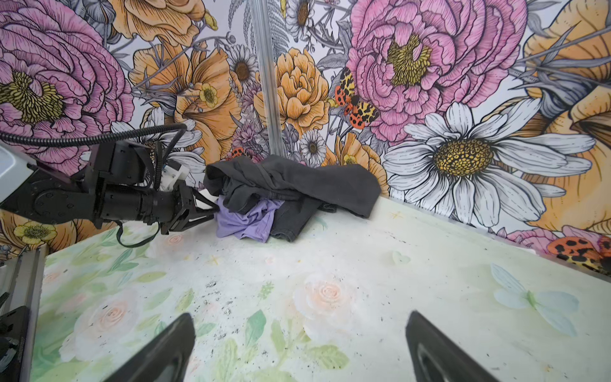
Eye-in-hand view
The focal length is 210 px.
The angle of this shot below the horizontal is 30 deg.
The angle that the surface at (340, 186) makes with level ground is 31 deg.
